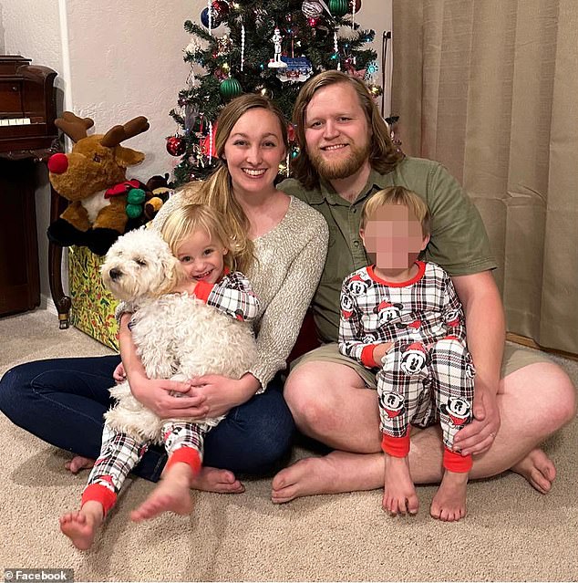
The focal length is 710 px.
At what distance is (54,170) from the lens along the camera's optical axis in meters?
2.54

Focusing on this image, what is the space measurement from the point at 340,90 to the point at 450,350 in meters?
0.74

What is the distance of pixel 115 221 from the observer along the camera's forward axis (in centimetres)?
257

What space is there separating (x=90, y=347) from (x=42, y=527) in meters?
1.20

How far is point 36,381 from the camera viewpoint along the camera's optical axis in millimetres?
1700

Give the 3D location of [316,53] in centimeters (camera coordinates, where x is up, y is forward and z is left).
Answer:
(83, 247, -10)

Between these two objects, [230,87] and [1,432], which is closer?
[1,432]

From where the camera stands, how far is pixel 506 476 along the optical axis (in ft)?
5.83

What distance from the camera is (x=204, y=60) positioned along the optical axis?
2537 millimetres

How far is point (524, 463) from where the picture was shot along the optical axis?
5.75 ft

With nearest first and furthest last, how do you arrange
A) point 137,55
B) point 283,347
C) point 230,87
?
point 283,347, point 230,87, point 137,55

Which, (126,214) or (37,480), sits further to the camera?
(126,214)

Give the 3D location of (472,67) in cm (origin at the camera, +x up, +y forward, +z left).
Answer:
(86, 274, -71)

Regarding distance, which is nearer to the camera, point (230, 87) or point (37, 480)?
point (37, 480)

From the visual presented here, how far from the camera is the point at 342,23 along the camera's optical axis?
2.53m

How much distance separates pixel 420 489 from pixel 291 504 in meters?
0.32

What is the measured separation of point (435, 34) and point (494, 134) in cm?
55

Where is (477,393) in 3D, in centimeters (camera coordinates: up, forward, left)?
(-22, 157, -41)

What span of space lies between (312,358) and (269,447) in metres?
0.27

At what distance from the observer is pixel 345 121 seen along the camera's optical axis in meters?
1.81

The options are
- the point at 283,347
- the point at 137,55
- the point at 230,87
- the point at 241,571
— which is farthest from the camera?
the point at 137,55

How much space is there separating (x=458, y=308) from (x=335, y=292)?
33 centimetres

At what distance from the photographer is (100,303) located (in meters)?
2.68
